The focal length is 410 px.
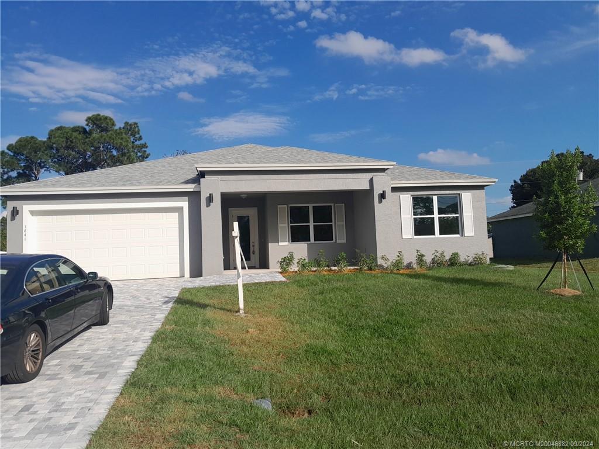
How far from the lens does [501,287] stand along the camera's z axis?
9758mm

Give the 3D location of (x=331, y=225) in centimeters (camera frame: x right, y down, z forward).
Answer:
(125, 3, 1605)

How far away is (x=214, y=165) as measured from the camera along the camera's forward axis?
1336cm

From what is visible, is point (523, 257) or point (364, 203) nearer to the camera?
point (364, 203)

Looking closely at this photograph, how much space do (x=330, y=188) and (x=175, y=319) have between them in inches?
326

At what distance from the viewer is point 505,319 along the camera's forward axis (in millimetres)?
7094

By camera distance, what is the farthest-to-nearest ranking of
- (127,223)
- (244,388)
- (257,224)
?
1. (257,224)
2. (127,223)
3. (244,388)

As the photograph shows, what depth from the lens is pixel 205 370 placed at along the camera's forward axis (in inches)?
196

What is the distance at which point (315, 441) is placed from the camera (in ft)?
11.2

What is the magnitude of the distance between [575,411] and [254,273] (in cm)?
1060

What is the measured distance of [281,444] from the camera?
3.35 metres

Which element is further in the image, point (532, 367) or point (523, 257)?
point (523, 257)

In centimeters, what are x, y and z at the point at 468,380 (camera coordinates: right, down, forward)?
(198, 182, 479)

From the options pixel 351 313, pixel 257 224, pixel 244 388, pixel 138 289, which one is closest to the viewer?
pixel 244 388

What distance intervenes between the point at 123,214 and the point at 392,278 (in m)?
8.92

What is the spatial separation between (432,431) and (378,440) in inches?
21.4

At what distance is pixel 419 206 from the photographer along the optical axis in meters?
15.9

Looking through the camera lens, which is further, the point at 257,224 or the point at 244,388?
the point at 257,224

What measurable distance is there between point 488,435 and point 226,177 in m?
11.4

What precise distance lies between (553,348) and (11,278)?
712 cm

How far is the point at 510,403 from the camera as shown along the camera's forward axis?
4191 millimetres

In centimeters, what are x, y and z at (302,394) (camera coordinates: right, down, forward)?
(3, 186, 446)

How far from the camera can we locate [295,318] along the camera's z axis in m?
7.52
